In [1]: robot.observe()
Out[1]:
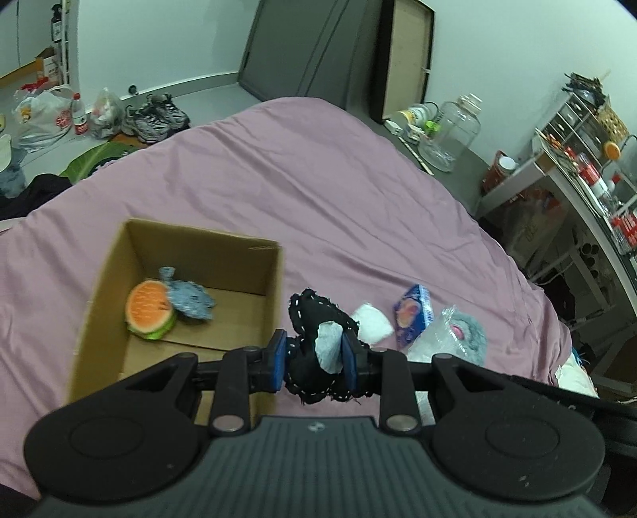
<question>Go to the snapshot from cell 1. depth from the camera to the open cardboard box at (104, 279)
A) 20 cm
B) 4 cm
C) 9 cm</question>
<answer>A</answer>
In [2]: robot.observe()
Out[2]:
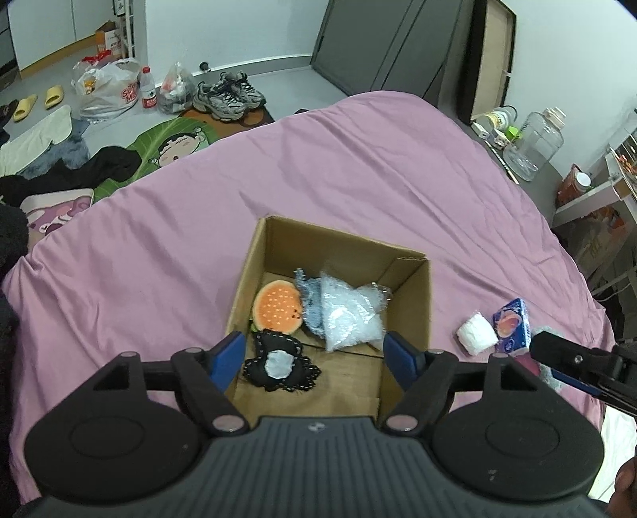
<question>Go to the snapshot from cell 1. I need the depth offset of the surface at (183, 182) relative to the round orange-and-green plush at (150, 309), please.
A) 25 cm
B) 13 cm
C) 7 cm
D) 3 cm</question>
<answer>B</answer>
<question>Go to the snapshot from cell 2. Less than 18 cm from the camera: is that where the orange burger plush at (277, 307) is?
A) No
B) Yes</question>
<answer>A</answer>
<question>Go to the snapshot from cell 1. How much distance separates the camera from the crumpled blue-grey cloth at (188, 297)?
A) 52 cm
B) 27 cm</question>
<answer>B</answer>
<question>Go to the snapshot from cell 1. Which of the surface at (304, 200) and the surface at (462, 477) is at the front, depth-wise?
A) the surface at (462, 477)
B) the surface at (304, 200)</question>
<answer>A</answer>
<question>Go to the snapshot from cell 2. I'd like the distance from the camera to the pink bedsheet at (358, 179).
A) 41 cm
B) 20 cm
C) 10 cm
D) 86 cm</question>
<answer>A</answer>
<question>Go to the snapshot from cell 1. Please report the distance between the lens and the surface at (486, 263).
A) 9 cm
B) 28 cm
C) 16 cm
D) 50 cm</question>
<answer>D</answer>
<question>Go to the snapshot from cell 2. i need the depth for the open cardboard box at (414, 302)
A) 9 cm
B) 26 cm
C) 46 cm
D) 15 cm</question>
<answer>B</answer>
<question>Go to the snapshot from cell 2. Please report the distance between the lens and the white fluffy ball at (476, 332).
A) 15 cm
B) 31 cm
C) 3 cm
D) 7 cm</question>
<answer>B</answer>
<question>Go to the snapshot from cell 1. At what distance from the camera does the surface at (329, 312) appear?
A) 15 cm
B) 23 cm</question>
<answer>A</answer>
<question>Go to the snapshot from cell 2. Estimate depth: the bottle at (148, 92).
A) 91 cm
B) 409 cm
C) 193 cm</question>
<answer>A</answer>
